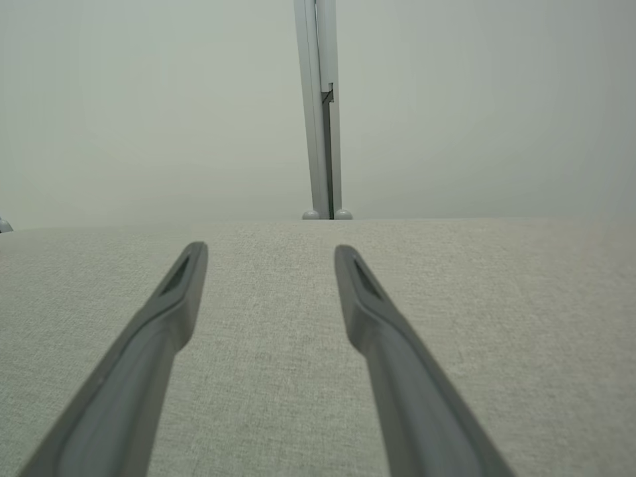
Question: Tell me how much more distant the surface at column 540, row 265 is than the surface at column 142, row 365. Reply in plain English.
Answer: The gap is 24.6cm.

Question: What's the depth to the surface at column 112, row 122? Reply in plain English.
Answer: Approximately 66.6cm.

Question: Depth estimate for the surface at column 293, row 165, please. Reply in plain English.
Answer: That's 67.3cm.

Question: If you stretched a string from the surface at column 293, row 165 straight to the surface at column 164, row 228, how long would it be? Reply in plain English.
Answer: Around 31.9cm, point to point.

